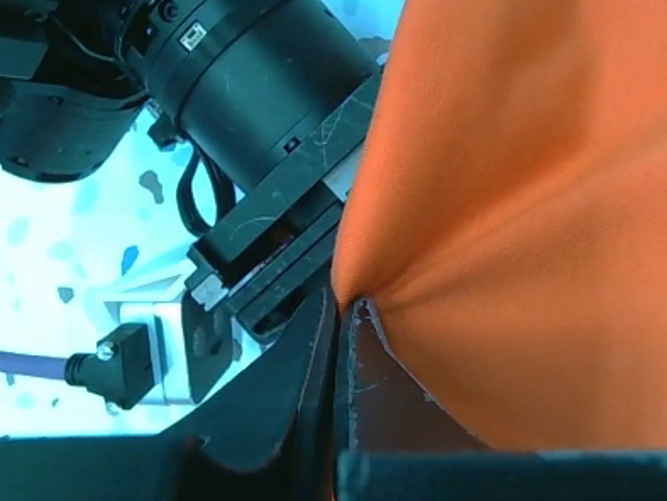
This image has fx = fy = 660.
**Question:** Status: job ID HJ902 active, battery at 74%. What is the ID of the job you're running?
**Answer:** HJ902

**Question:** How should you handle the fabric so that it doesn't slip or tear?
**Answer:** Grip it firmly and pull gently.

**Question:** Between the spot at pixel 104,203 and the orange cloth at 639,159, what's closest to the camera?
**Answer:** The orange cloth at 639,159 is the nearer one.

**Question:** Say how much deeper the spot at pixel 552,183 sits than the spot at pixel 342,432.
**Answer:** Estimated 101 mm.

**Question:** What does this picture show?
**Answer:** It shows a robot gripper pinching orange fabric, with another piece of black robotic equipment close by on the left.

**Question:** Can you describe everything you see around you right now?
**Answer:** My dark gripper jaws are closed at the bottom of the view, pinching a piece of orange fabric that stretches off to the right. On the left is another black robot arm or gripper with cables, next to a small device with a purple cable plugged into it. Behind them is a pale bluish-white surface with scattered darker specks.

